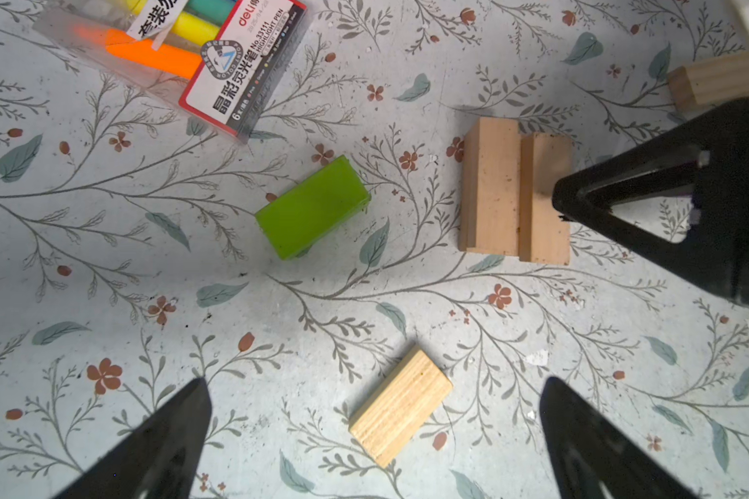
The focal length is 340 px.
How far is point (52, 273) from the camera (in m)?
0.20
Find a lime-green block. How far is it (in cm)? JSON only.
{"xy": [332, 196], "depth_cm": 19.2}
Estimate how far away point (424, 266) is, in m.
0.22
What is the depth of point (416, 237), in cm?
22.2
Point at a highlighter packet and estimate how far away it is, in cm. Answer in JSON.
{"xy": [154, 10], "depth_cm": 20.6}
